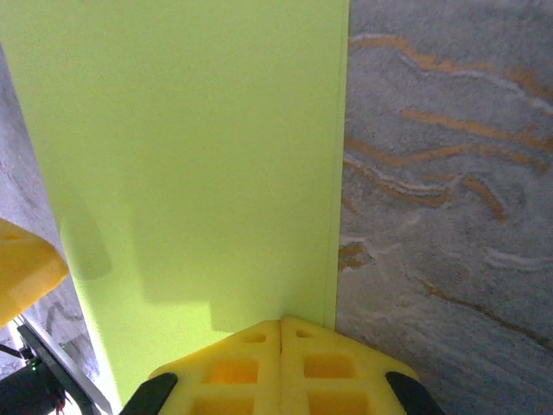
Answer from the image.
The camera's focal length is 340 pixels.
the paper at column 189, row 146 depth estimate ... 3.4 inches
straight-line distance the paper at column 189, row 146 to the surface at column 35, row 224 ... 8.3 inches
Euclidean distance the surface at column 300, row 230 to the surface at column 127, row 144 ... 2.5 inches
the surface at column 252, row 188 or the surface at column 35, row 224 nearer camera ... the surface at column 252, row 188
the surface at column 37, row 308 compared to the surface at column 234, row 188, nearer ... the surface at column 234, row 188
distance camera to the surface at column 127, row 144 ... 4.1 inches
